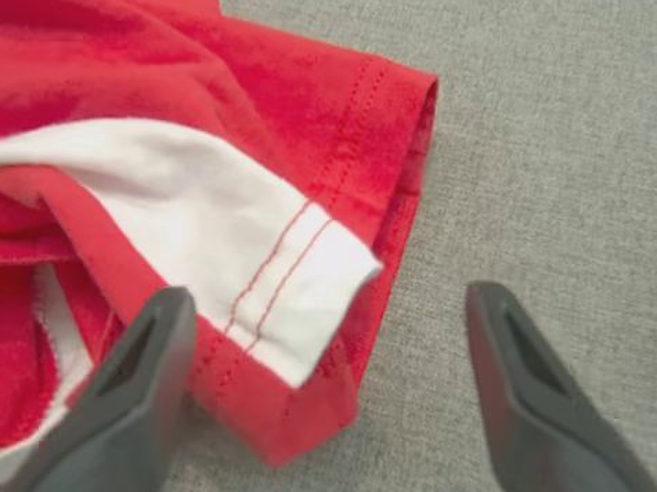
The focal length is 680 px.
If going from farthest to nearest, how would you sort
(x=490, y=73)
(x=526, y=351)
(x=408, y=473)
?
(x=490, y=73)
(x=408, y=473)
(x=526, y=351)

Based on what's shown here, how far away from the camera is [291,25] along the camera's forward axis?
237 millimetres

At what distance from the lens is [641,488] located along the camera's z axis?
73 millimetres

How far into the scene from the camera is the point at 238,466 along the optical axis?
0.484ft

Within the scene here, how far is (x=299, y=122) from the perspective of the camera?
0.17m

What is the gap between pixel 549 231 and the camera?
0.18 meters

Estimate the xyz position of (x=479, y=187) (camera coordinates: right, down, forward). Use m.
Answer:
(0.041, -0.016, 0.191)

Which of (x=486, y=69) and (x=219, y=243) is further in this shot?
(x=486, y=69)

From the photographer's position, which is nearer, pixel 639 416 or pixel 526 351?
pixel 526 351

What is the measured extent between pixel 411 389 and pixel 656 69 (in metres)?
0.14

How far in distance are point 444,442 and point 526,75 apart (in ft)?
0.41

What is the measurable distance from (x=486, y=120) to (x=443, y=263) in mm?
55

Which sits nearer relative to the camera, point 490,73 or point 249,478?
point 249,478

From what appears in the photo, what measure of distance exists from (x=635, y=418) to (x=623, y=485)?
0.09 m

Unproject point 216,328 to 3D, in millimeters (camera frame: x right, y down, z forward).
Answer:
(-19, 14, 114)

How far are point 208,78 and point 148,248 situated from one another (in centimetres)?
4.9

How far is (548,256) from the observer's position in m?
0.18

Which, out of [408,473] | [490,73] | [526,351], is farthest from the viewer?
[490,73]

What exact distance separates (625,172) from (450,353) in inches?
3.06

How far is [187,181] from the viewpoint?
0.12 m

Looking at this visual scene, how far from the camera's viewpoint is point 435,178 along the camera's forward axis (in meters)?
0.19

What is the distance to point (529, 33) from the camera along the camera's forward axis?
0.23 metres

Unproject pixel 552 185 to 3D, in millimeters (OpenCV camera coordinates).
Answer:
(61, -17, 191)
